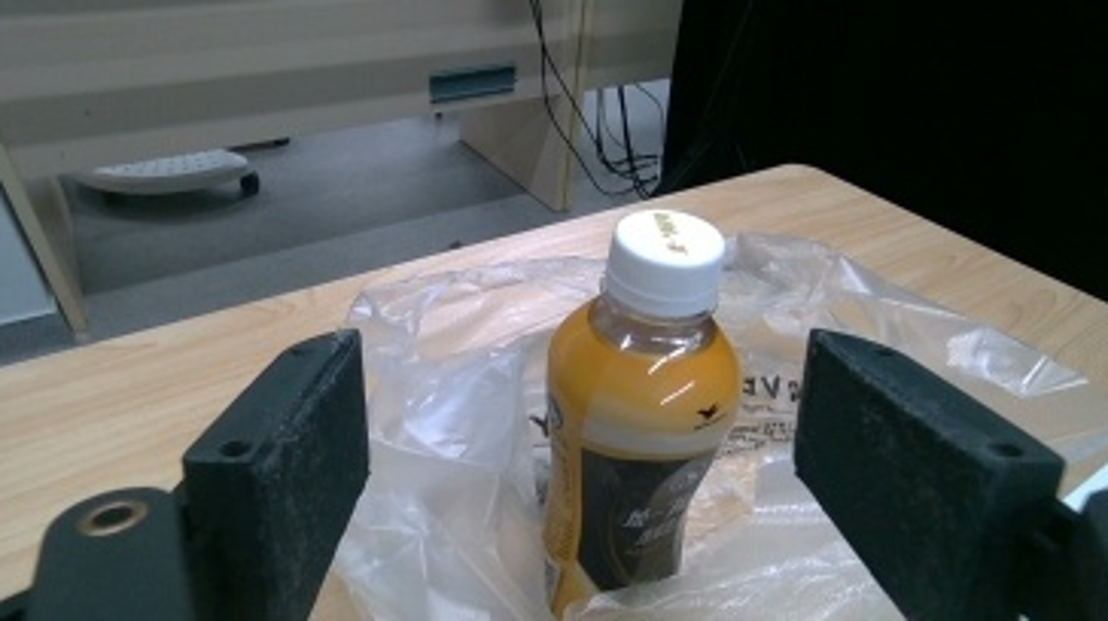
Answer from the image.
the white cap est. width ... 27 mm
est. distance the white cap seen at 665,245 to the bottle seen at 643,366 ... 33 mm
